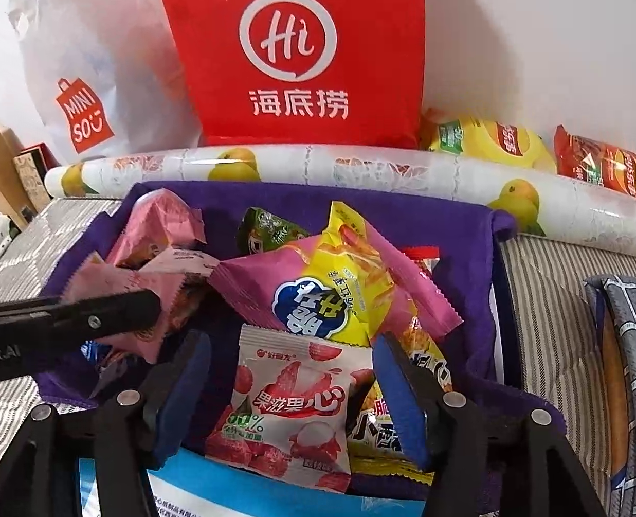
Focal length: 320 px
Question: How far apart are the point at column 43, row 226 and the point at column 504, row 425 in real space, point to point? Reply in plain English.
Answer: Measured in 3D, the distance from the point at column 43, row 226 to the point at column 504, row 425 is 51.1 cm.

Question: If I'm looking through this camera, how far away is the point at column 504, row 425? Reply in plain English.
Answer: Seen from the camera, the point at column 504, row 425 lies at a depth of 6.9 cm.

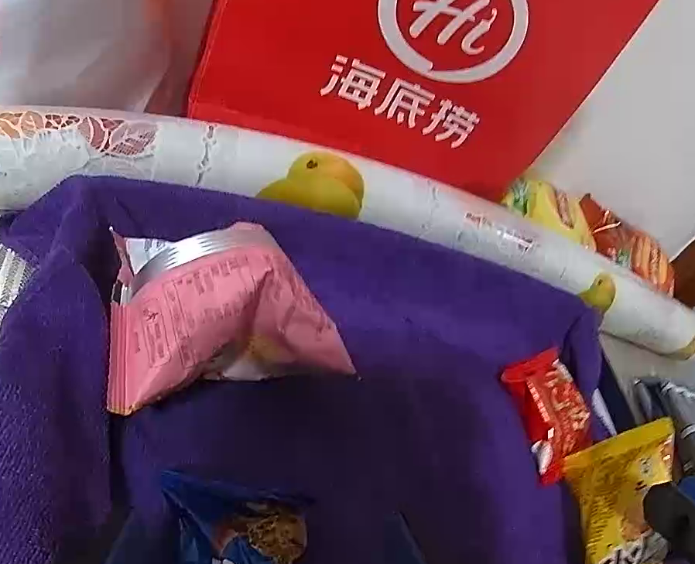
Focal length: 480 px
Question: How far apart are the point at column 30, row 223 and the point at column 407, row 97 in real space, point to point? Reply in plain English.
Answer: Measured in 3D, the distance from the point at column 30, row 223 to the point at column 407, row 97 is 20.9 cm.

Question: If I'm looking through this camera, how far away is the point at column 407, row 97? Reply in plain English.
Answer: Seen from the camera, the point at column 407, row 97 lies at a depth of 26.4 cm.

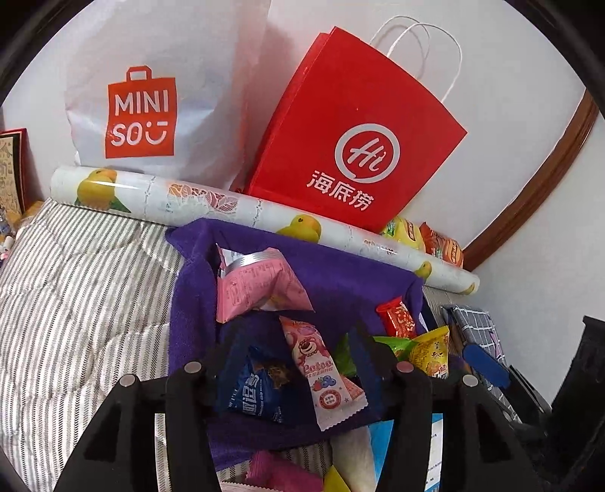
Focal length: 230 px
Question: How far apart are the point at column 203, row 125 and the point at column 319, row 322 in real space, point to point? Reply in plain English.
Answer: Measured in 3D, the distance from the point at column 203, row 125 to the point at column 319, row 322 is 24.0 cm.

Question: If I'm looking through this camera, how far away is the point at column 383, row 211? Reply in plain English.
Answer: Seen from the camera, the point at column 383, row 211 lies at a depth of 33.0 cm.

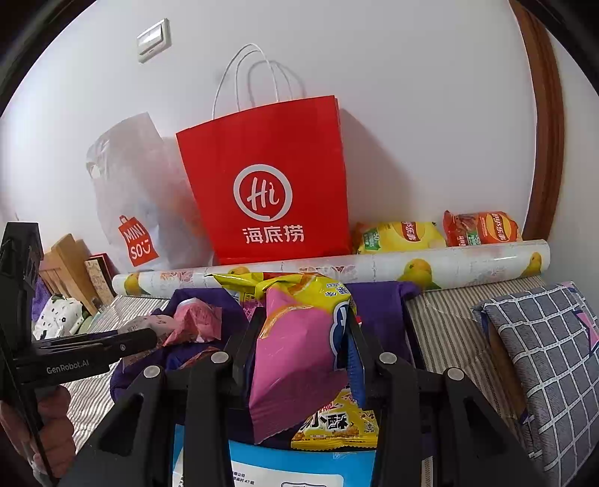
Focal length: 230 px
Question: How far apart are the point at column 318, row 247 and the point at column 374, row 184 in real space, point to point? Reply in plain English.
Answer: Measured in 3D, the distance from the point at column 318, row 247 to the point at column 374, row 184 is 16.5 cm.

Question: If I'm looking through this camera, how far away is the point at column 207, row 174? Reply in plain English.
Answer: Seen from the camera, the point at column 207, row 174 lies at a depth of 29.4 cm.

